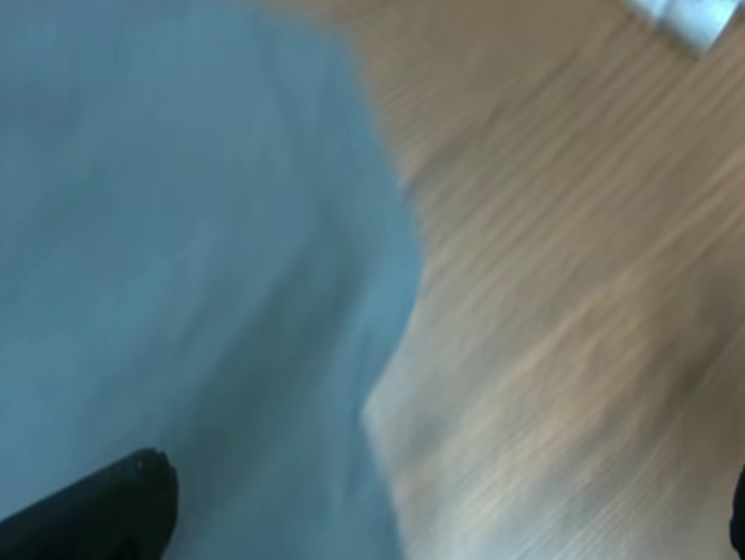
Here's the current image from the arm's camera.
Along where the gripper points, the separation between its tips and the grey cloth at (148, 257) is 17.6 cm.
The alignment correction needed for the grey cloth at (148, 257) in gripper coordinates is 14.3 cm to the left and 4.0 cm down.
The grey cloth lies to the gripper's left.
